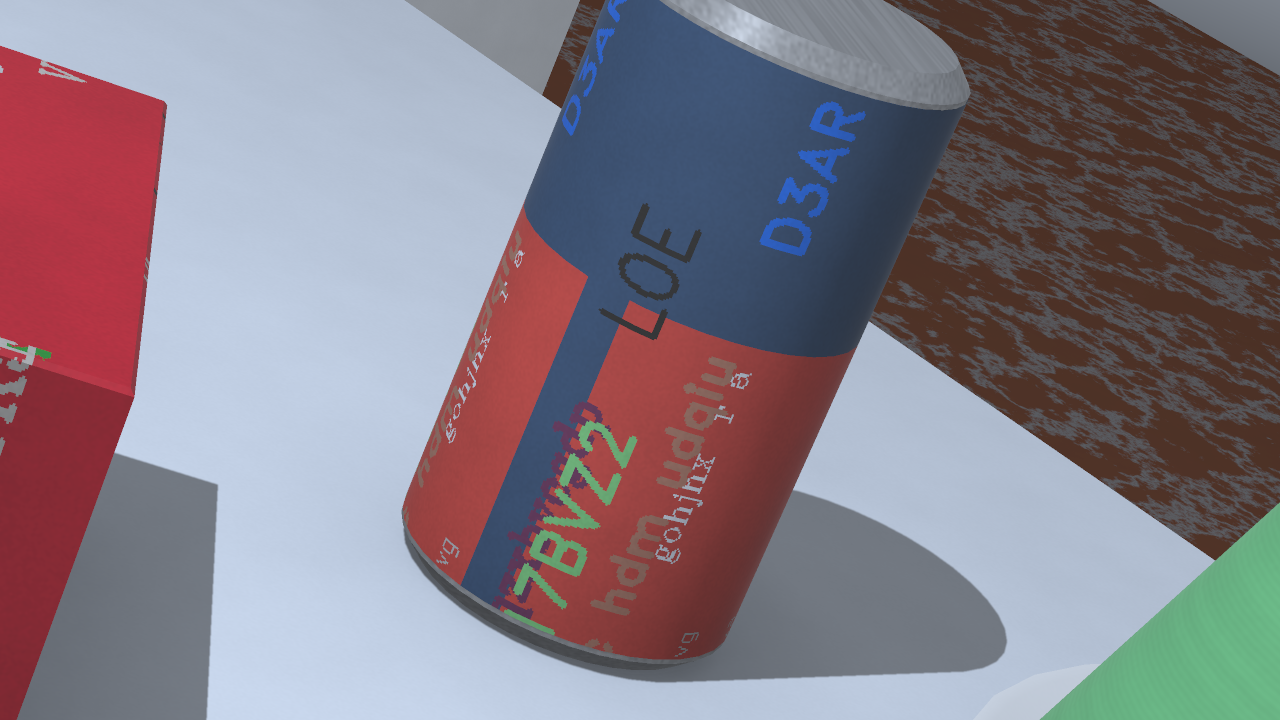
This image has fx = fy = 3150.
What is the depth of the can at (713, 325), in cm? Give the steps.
Real span ≈ 6.5 cm
Edges: (511, 234), (840, 382)
Span in pixels = sqrt((840 - 511)^2 + (382 - 234)^2) = 361 px
Distance = focal length * real span / span in pixels = 3150 * 6.5 / 361 = 56.7 cm
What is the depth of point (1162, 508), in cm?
307.6
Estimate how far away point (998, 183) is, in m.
3.98
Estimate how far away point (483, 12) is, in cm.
182.5
